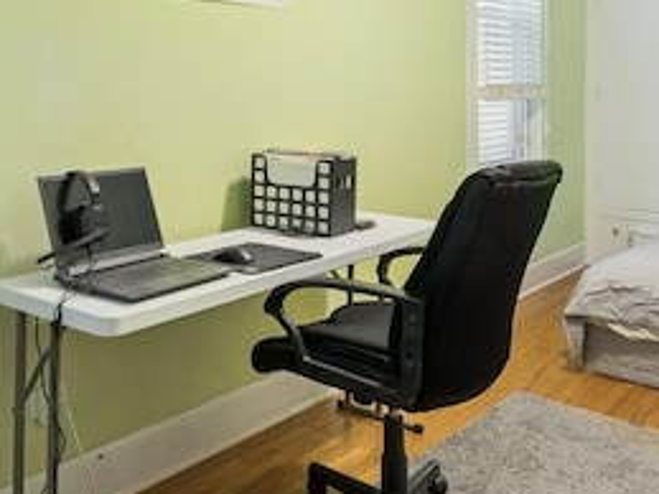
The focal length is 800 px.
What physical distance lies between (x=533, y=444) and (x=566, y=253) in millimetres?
2628

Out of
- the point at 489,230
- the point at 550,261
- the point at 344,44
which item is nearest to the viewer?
the point at 489,230

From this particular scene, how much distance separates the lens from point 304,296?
3.15 m

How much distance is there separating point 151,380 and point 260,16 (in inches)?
50.9

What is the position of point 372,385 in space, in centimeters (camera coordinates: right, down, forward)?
(9, 33, 198)

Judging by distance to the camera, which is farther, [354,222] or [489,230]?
[354,222]

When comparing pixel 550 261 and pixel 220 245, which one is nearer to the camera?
pixel 220 245

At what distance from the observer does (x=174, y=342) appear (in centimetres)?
256

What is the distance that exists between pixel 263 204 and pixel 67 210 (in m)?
0.91

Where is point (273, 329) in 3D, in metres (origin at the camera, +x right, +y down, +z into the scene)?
(-0.22, 0.30, 3.00)

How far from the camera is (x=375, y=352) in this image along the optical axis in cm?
200

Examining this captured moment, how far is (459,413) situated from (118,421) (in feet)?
4.48

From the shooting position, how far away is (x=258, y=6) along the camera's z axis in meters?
2.73

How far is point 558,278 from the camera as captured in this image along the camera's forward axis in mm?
5252

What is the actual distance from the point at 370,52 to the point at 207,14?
3.25 feet

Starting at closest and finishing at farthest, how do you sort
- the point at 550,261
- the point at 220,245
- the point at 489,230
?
the point at 489,230, the point at 220,245, the point at 550,261

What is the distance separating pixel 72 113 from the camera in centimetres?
213

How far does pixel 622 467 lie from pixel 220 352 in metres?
1.35

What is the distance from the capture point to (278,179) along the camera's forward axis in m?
2.64

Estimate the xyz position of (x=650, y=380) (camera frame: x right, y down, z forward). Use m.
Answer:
(1.29, 0.54, 3.54)

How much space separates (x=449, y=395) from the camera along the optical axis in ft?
6.58

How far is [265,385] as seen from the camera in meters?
2.95

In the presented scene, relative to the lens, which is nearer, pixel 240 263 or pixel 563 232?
pixel 240 263
